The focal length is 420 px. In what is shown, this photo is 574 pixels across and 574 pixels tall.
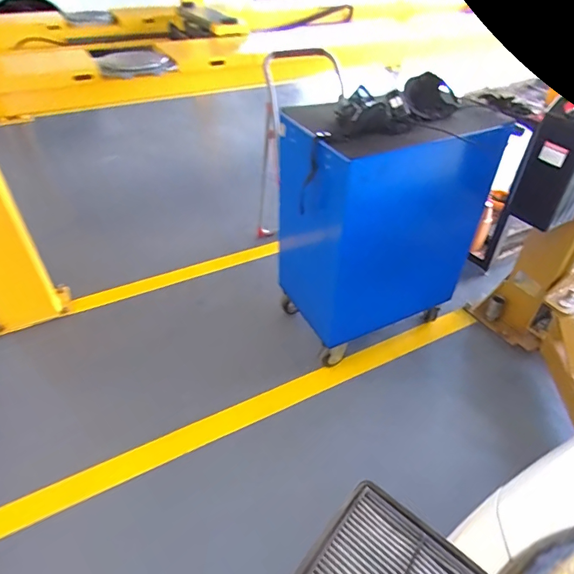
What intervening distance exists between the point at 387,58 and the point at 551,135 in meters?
0.978

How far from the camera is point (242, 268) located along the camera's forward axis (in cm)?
211.0

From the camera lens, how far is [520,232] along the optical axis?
214.9 cm

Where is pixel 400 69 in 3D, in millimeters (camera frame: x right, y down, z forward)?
(548, -1050, 2031)

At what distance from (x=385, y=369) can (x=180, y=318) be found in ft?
3.392

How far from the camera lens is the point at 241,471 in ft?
5.046

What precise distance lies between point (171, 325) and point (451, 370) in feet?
4.344

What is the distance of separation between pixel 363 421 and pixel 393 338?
39.4cm

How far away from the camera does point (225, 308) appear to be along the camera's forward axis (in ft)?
6.801

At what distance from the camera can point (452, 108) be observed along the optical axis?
1392 mm

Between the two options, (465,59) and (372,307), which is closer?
(372,307)

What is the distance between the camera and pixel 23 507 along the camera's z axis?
1.336 metres

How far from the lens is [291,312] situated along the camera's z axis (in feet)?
6.384

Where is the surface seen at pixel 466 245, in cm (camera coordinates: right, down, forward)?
(69.7, -16.3, 163.7)

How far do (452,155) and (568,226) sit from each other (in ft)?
2.067

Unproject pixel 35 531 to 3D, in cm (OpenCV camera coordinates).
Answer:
(-79.4, 77.0, 132.8)

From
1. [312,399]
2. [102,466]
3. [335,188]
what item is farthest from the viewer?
[312,399]

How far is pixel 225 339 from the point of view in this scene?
2132 millimetres

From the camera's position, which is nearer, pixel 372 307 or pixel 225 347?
pixel 372 307

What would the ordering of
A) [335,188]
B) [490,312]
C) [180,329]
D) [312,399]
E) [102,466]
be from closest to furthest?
[335,188]
[102,466]
[312,399]
[490,312]
[180,329]

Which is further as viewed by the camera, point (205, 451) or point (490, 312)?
point (490, 312)

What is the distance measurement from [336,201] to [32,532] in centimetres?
140.6

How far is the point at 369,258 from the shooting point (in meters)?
1.470
